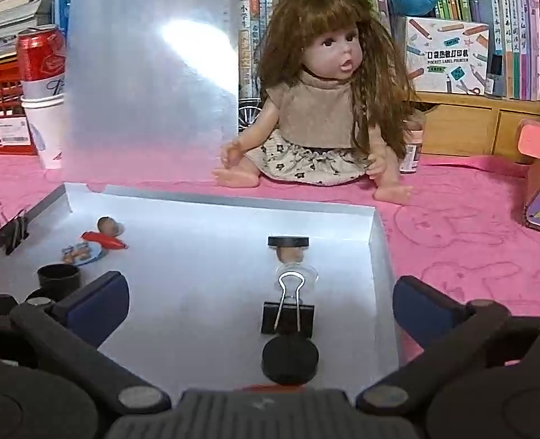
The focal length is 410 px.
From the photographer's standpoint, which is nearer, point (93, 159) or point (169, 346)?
point (169, 346)

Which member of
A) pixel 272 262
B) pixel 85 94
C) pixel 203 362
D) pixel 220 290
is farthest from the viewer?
pixel 85 94

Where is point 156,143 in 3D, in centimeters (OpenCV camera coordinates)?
(-13.6, -9.0, 48.7)

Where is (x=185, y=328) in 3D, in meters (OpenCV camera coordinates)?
(-0.056, 0.074, 0.273)

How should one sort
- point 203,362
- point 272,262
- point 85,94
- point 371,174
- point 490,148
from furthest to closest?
1. point 490,148
2. point 85,94
3. point 371,174
4. point 272,262
5. point 203,362

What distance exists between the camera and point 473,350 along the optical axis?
2.78 inches

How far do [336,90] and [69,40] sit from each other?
0.343 meters

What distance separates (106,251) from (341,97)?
292 mm

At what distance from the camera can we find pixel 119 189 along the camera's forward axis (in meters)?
0.388

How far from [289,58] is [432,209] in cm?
22.2

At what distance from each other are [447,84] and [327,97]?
0.187 m

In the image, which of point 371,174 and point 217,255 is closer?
point 217,255

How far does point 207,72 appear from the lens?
48.4 centimetres

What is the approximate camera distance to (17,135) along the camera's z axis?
1.796ft

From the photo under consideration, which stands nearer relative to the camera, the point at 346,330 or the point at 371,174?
the point at 346,330

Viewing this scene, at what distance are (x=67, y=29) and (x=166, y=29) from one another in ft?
0.444

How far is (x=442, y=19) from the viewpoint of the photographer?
1.544 feet

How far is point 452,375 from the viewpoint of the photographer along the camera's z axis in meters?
0.065

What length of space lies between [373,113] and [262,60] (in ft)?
0.460

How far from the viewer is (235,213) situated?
373 mm

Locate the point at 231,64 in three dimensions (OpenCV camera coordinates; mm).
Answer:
(-46, -187, 482)

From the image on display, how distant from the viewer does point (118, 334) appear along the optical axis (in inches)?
10.39

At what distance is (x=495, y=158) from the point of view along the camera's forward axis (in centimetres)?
51.9
